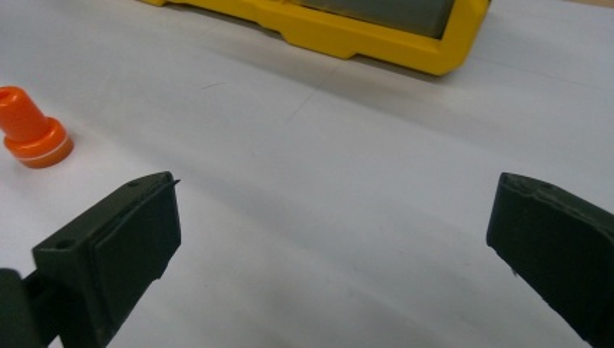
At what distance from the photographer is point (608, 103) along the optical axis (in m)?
0.203

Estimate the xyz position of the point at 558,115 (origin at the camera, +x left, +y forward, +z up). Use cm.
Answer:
(-15.8, 19.6, 3.7)

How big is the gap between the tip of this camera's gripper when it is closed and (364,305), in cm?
4.8

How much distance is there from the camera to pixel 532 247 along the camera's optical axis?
0.244 ft

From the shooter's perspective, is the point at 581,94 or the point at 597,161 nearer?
the point at 597,161

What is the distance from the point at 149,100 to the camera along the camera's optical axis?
202mm

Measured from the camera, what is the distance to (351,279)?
0.424 feet

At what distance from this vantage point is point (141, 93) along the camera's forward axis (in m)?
0.207

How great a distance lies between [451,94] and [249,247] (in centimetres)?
16.3

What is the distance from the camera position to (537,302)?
12.4cm

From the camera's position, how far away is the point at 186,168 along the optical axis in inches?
6.52

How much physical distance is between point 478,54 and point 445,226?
166 mm

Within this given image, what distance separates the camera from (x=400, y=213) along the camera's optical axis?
0.490ft

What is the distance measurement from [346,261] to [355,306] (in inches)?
0.73

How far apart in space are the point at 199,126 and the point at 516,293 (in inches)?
6.98

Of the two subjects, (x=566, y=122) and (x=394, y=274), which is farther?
(x=566, y=122)

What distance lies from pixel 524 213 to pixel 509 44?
0.237 meters

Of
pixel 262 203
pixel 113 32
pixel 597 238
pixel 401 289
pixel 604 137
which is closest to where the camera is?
pixel 597 238

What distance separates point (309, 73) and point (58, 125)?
5.98 inches

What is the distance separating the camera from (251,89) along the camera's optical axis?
0.210 meters

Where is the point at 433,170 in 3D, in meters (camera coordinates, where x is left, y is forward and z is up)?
(-0.068, 0.167, 0.002)

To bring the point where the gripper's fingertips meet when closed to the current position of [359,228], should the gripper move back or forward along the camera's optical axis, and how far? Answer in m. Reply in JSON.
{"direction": "forward", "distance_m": 0.032}

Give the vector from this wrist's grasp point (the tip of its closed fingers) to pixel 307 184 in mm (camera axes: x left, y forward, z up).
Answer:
(8, 47, 1)

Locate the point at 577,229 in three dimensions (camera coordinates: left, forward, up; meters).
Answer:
(-0.056, 0.065, -0.012)

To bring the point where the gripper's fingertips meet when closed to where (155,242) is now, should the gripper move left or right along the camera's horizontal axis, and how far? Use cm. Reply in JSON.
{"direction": "left", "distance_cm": 4.6}

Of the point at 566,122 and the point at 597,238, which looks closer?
the point at 597,238

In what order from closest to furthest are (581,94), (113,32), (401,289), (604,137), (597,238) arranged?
(597,238)
(401,289)
(604,137)
(581,94)
(113,32)
